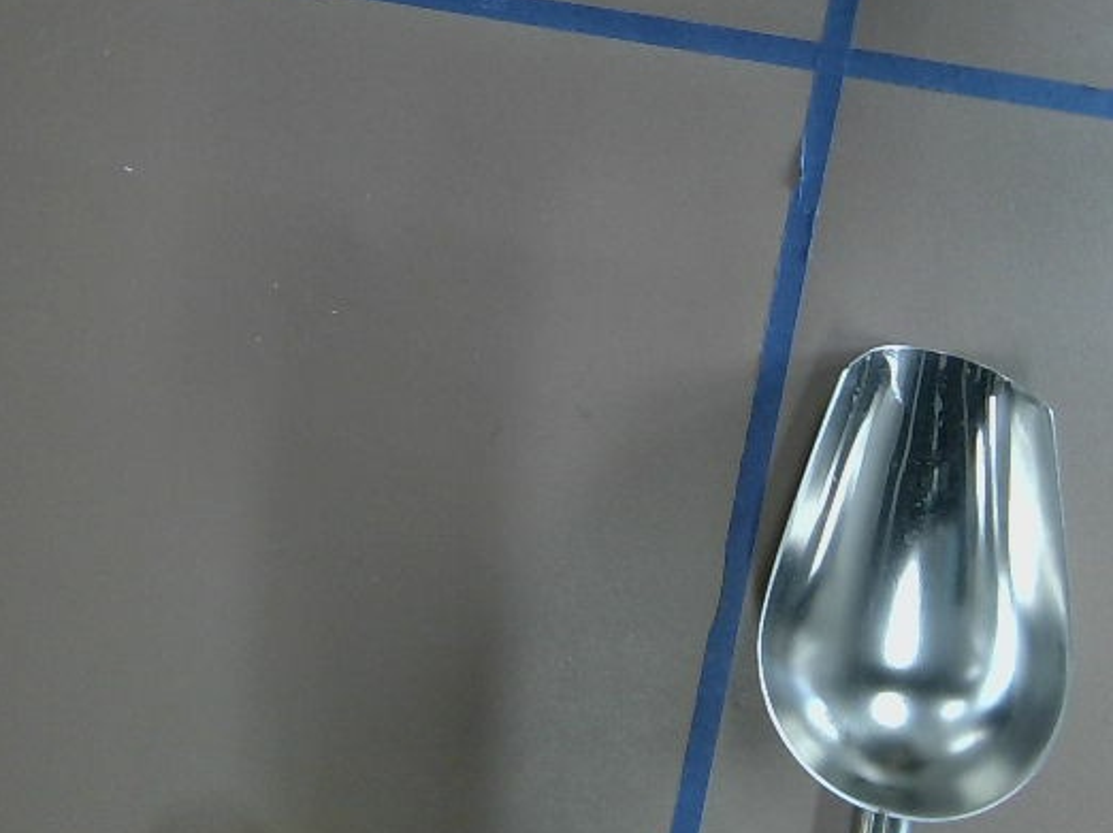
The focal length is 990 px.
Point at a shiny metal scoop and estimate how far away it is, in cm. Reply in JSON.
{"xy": [913, 623], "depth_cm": 33.0}
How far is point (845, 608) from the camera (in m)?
0.333
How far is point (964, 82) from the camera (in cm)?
34.3
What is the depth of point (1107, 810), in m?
0.351
